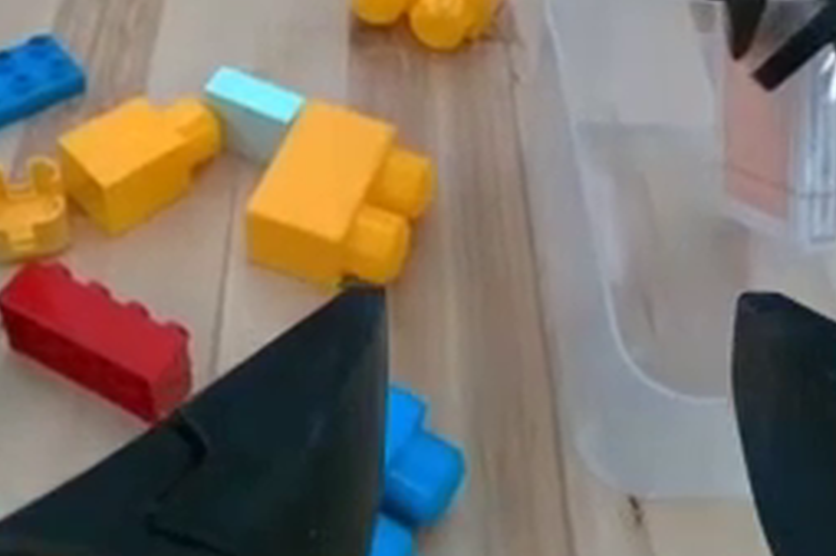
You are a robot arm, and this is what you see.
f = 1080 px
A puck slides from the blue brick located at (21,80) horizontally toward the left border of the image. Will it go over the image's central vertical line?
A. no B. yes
A
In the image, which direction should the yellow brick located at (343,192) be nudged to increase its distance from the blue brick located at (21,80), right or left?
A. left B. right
B
